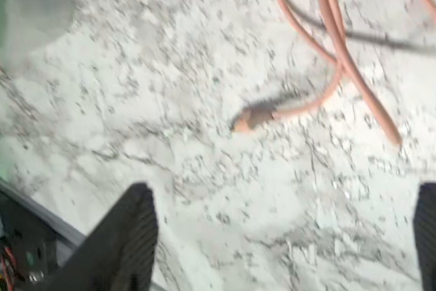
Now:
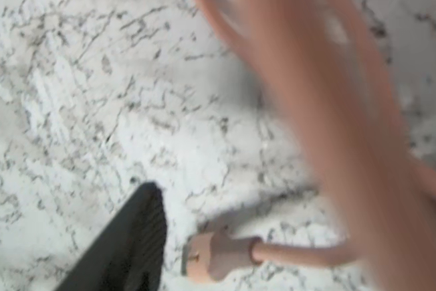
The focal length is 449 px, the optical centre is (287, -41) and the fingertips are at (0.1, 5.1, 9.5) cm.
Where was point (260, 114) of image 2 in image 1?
[290, 52]
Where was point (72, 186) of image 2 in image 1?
[177, 79]
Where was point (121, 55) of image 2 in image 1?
[229, 11]
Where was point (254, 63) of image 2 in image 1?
[294, 27]
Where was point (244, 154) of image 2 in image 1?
[277, 71]
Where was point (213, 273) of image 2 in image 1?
[250, 124]
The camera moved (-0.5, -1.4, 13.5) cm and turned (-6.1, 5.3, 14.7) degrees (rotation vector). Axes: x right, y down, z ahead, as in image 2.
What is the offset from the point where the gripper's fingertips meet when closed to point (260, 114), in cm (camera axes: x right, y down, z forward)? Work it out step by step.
In image 1: (290, 52)
Lens distortion: small
With the camera's turn undone = (290, 52) rotated by (6.1, -5.3, -14.7) degrees = (266, 5)
Disparity in y = 5 - 114 = -109 px
Pixels from centre = 5 - (-41) = 46 px
Depth = (focal length * move down - pixels from centre * move ahead) / disparity = (449 * (-1.4) - 46 * 13.5) / (-109) = (-628.6 - 621) / (-109) = -1249.6 / (-109) = 11.5 cm
Right of the camera: about -0.7 cm
Down from the camera: about 3.7 cm
From the fingertips = (right, down, depth) - fingertips = (-0.7, 3.7, 11.5) - (0.1, 5.1, 9.5) = (-0.8, -1.4, 2.0) cm
Would the fingertips close on that exact spot? no
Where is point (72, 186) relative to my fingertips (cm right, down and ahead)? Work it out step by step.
In image 1: (177, 79)
Lens distortion: small
With the camera's turn undone = (177, 79) rotated by (6.1, -5.3, -14.7) degrees = (164, 61)
Disparity in y = 61 - 186 = -125 px
Pixels from centre = 61 - (-41) = 102 px
Depth = (focal length * move down - pixels from centre * move ahead) / disparity = (449 * (-1.4) - 102 * 13.5) / (-125) = (-628.6 - 1377) / (-125) = -2005.6 / (-125) = 16.0 cm
Right of the camera: about -7.7 cm
Down from the camera: about 7.6 cm
From the fingertips = (right, down, depth) - fingertips = (-7.7, 7.6, 16.0) - (0.1, 5.1, 9.5) = (-7.8, 2.5, 6.5) cm
Would the fingertips close on that exact spot? no
